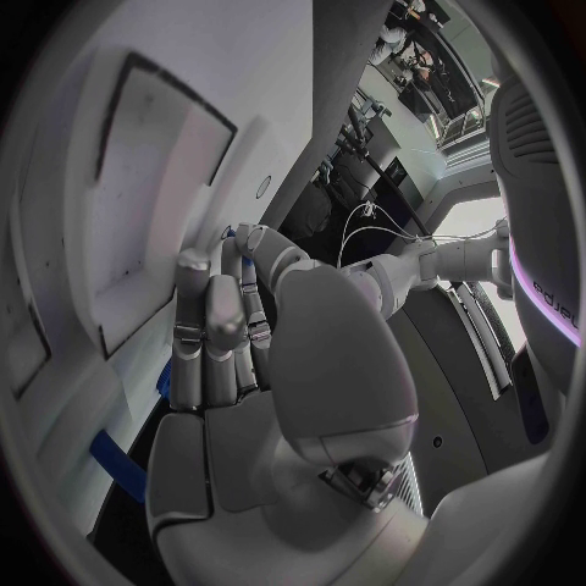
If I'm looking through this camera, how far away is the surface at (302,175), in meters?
I'd say 0.364 meters.
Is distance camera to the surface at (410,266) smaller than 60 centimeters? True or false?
true
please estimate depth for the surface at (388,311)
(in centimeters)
Roughly 28.4 centimeters.
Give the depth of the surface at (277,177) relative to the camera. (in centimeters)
Looks like 17.3 centimeters.
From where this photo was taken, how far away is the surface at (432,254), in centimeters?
Looks like 34.2 centimeters.
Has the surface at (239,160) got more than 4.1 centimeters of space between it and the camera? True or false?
true
